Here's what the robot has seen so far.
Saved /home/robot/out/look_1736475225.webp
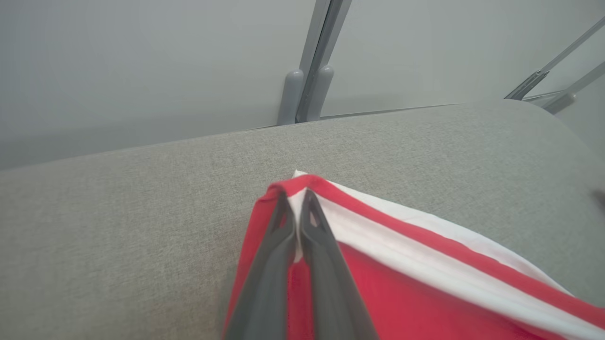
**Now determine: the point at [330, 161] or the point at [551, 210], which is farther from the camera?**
The point at [551, 210].

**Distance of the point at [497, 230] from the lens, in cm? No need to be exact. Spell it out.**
Twenty-one centimetres.

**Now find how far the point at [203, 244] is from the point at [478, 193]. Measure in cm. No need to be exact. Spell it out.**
Twenty-six centimetres.

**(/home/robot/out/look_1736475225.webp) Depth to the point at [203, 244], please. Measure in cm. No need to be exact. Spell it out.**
Fifteen centimetres.

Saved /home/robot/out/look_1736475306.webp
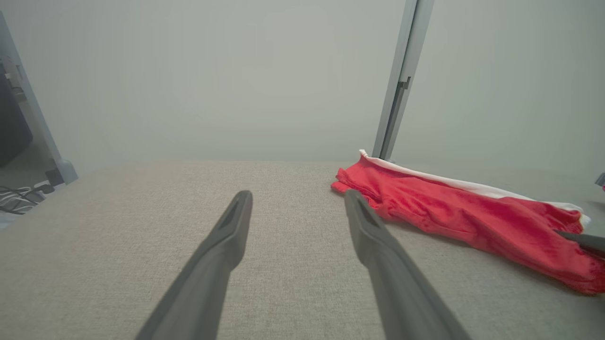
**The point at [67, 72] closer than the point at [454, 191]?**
No.

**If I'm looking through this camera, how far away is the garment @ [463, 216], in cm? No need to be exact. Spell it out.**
Twenty-five centimetres.

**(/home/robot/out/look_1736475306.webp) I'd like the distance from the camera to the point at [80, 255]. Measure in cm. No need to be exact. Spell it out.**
Twenty-two centimetres.

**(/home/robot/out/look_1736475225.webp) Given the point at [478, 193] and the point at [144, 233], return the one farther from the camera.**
The point at [478, 193].

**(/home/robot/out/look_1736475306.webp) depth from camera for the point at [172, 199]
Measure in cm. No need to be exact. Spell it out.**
Thirty-one centimetres.

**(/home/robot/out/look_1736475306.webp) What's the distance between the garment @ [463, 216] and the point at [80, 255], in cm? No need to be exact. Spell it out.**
Forty centimetres.

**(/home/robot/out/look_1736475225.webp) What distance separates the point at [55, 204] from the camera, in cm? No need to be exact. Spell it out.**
Fifteen centimetres.

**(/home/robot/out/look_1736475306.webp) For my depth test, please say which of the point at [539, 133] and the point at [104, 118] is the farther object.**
The point at [539, 133].

